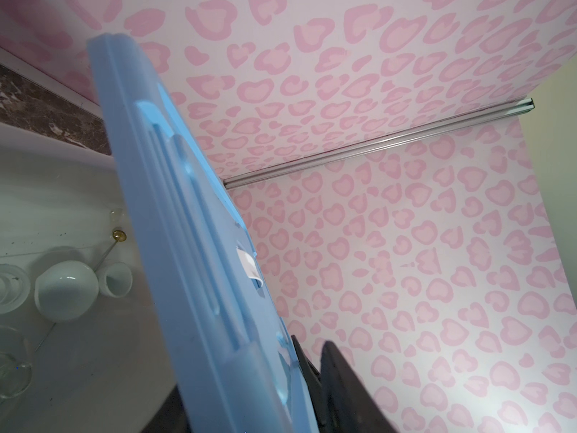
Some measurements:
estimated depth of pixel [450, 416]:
29.7 inches
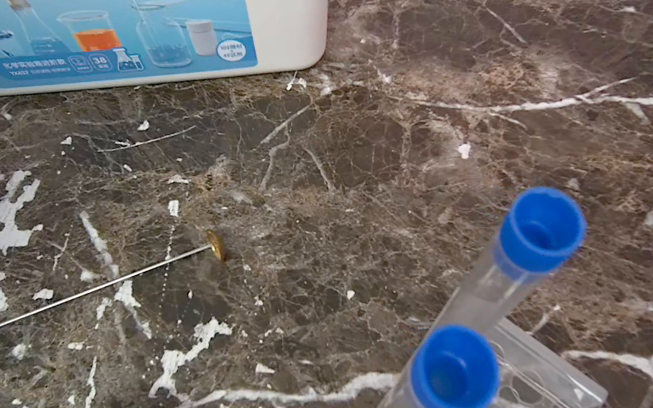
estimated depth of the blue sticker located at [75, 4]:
10.7 inches
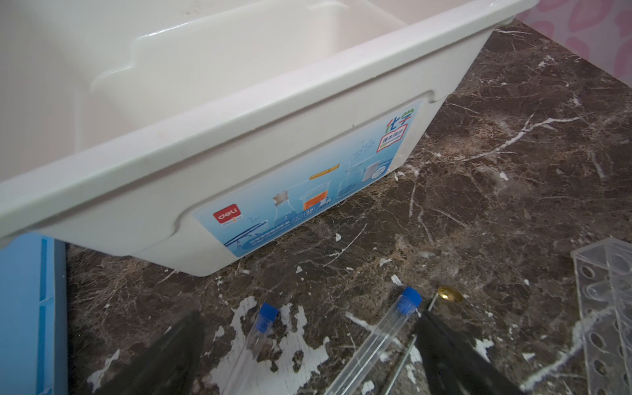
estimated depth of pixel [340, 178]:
7.7 inches
